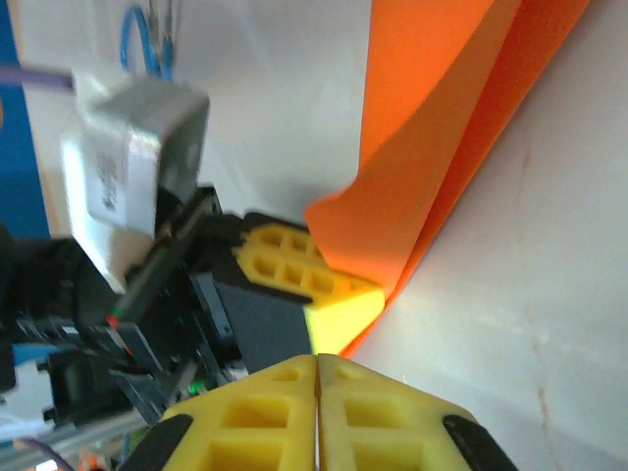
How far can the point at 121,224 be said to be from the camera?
124 mm

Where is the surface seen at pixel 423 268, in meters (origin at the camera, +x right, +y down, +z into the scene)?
(0.044, 0.013, 0.151)

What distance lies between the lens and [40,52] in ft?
1.99

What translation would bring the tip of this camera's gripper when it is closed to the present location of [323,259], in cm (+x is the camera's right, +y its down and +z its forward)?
(0.3, -2.3, 7.1)

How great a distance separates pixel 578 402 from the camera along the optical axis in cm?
11.0

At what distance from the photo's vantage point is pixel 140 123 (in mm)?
108

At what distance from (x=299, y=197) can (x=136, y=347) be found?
0.12 meters

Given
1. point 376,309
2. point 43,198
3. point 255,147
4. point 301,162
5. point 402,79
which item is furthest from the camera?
point 43,198

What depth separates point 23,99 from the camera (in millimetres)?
598

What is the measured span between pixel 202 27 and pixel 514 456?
326mm

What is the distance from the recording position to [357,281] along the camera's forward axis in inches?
6.25

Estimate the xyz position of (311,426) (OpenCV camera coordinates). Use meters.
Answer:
(0.000, 0.031, 0.063)

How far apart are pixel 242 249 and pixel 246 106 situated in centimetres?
13.2

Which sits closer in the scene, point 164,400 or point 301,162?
point 164,400

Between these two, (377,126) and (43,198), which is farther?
(43,198)

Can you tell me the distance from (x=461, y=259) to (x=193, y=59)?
0.938ft

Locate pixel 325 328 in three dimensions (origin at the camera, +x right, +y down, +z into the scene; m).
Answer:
(0.005, 0.036, 0.149)

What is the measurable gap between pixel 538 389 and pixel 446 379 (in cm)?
3.6

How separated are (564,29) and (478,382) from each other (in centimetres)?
11.3

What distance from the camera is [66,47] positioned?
623mm

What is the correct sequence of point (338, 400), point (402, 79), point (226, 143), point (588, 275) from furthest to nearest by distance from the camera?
1. point (226, 143)
2. point (402, 79)
3. point (588, 275)
4. point (338, 400)

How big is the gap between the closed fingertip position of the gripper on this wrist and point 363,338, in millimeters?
93

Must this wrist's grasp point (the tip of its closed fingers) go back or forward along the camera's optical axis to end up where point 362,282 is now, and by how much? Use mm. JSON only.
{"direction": "forward", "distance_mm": 65}

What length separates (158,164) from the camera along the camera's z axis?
11.1cm

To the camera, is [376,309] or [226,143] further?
[226,143]

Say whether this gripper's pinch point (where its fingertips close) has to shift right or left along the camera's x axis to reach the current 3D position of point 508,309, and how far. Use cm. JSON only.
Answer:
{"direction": "right", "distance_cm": 6.2}

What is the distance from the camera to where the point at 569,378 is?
111mm
